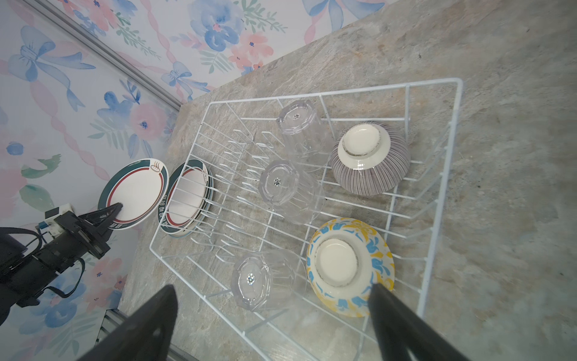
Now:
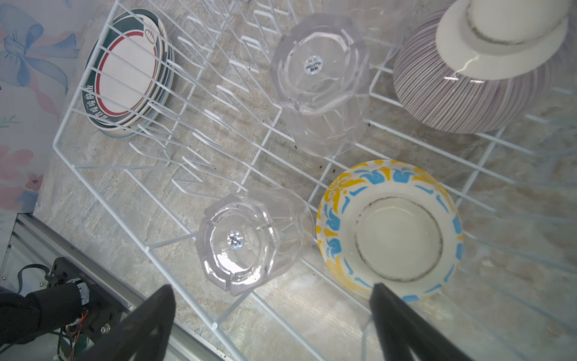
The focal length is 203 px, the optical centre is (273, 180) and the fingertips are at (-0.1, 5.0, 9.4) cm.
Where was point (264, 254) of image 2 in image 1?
[265, 284]
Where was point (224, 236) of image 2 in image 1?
[245, 278]
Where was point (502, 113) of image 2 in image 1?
[382, 182]
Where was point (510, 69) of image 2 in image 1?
[371, 163]
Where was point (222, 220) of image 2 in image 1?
[243, 269]
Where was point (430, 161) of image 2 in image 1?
[371, 214]
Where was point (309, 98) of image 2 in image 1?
[277, 198]
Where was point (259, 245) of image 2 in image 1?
[263, 280]
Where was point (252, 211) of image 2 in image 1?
[257, 260]
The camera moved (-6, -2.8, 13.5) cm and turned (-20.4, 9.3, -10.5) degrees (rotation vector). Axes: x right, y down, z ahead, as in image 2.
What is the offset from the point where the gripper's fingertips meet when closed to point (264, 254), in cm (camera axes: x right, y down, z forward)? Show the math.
Same point in image 1: (265, 284)
Lens distortion: small, but non-square pixels can throw off triangulation
Estimated depth ≈ 13.4 cm
Right of the camera ≈ -0.6 cm
Down from the camera ≈ 4.6 cm
Offset = (right, down, depth) - fingertips = (-0.6, 4.6, 13.4) - (-0.1, 5.0, 9.4) = (-0.5, -0.4, 4.0) cm
Is that point where the fingertips would close? no
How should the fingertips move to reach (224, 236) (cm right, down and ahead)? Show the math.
Same point in image 1: (245, 278)
Lens distortion: small, but non-square pixels can throw off triangulation
Estimated depth ≈ 14.4 cm
Right of the camera ≈ -3.4 cm
Down from the camera ≈ 3.7 cm
Offset = (right, down, depth) - fingertips = (-3.4, 3.7, 14.4) - (-0.1, 5.0, 9.4) = (-3.3, -1.3, 5.0) cm
Is that point where the fingertips would close? no
